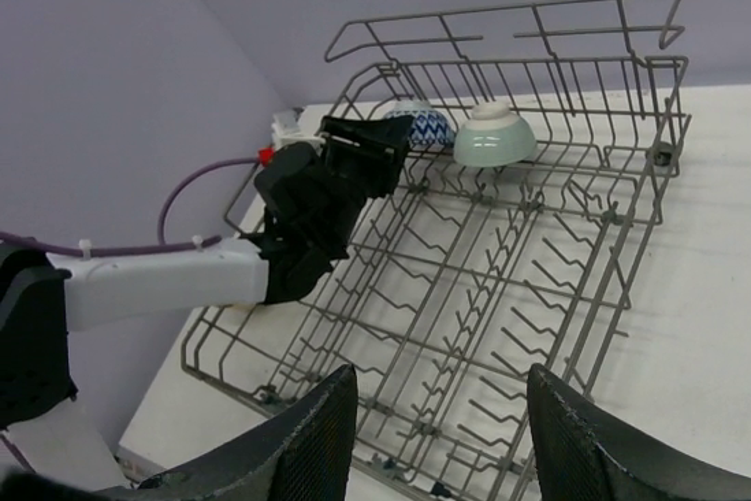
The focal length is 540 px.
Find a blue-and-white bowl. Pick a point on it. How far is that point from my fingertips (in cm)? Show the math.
Where the fingertips would meet: at (443, 360), depth ≈ 14.9 cm
Blue-and-white bowl: at (430, 130), depth ≈ 72.4 cm
Ahead = object depth − fingertip depth = 72.4 − 14.9 = 57.5 cm
Right of the fingertips ≈ -2.3 cm
Down from the fingertips ≈ -24.0 cm
Straight-line distance = √(ahead² + right² + down²) = √(57.5² + (-2.3)² + (-24.0)²) = 62.4 cm
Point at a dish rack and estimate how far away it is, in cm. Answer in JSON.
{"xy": [482, 274], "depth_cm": 67.3}
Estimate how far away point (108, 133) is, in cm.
79.5
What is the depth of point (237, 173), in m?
0.999
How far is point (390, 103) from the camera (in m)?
0.927
